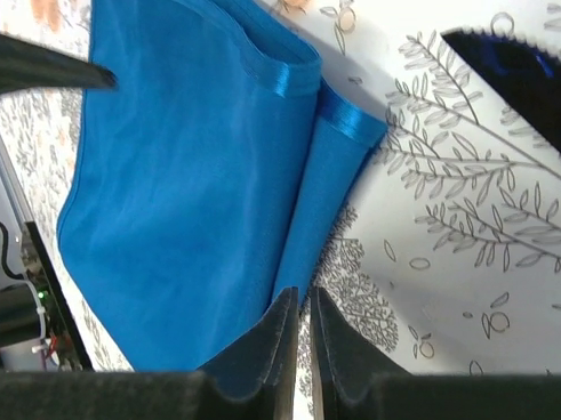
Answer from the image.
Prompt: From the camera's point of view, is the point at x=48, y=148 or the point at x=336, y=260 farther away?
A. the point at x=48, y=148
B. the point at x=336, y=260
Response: A.

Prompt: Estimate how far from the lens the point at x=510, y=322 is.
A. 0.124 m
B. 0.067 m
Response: A.

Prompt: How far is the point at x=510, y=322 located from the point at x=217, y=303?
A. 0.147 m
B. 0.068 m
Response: A.

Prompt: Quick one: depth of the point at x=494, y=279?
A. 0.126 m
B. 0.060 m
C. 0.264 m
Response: A.

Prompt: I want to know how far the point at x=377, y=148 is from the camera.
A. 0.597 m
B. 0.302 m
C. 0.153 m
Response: C.

